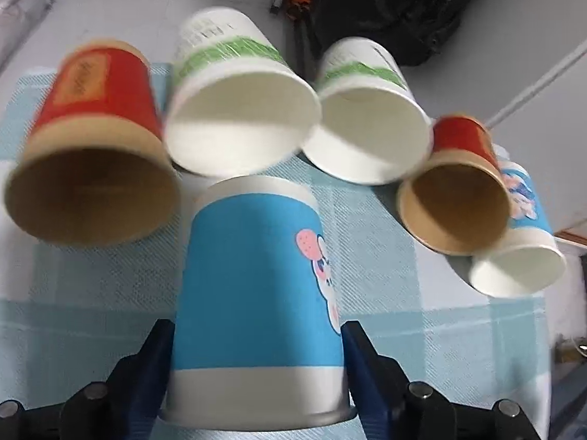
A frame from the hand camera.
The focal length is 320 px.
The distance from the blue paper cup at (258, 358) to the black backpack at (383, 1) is 45.2 cm.
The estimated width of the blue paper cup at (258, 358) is 5.1 cm.
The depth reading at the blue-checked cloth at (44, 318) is 12.4 cm.
